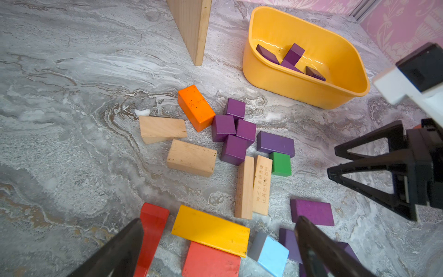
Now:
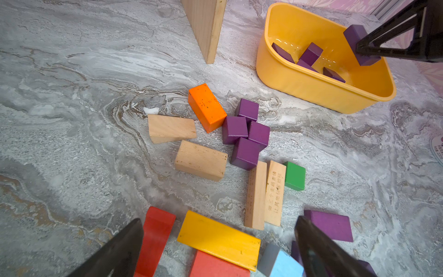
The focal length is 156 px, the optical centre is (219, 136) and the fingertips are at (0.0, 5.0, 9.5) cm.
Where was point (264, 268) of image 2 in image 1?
[253, 254]
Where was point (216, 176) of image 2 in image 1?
[206, 172]
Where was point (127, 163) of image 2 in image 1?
[120, 163]
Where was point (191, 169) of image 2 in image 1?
[182, 166]
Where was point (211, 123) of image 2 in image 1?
[200, 122]
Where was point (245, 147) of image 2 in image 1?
[234, 144]
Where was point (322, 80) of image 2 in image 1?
[303, 79]
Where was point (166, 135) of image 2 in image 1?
[157, 135]
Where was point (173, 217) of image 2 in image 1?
[167, 212]
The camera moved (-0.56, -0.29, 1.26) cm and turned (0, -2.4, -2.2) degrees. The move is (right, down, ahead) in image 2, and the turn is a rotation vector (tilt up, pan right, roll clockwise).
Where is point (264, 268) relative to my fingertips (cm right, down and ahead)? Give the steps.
In image 1: (253, 254)
Lens distortion: small
Corrected for the turn = (253, 254) rotated by (0, 2.4, 2.2) degrees = (255, 256)
Disparity in y = 256 - 268 = -12 px
Pixels from centre = 256 - 136 = 120 px
Depth = (focal length * move down - pixels from centre * move ahead) / disparity = (156 * (-0.29) - 120 * 1.26) / (-12) = (-45.24 - 151.2) / (-12) = -196.44 / (-12) = 16.4 cm
Right of the camera: about 4.7 cm
Down from the camera: about 13.1 cm
From the fingertips = (right, down, depth) - fingertips = (4.7, 13.1, 16.4) - (0.0, 5.0, 9.5) = (4.7, 8.1, 6.9) cm
Between the fingers? no
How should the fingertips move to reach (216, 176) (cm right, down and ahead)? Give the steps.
In image 1: (206, 172)
Lens distortion: small
Corrected for the turn = (206, 172) rotated by (0, 2.4, 2.2) degrees = (211, 172)
Disparity in x = 211 - 216 = -5 px, too small to triangulate
Depth: about 18.6 cm
Right of the camera: about -0.4 cm
Down from the camera: about 4.6 cm
From the fingertips = (right, down, depth) - fingertips = (-0.4, 4.6, 18.6) - (0.0, 5.0, 9.5) = (-0.4, -0.4, 9.1) cm
Between the fingers? no
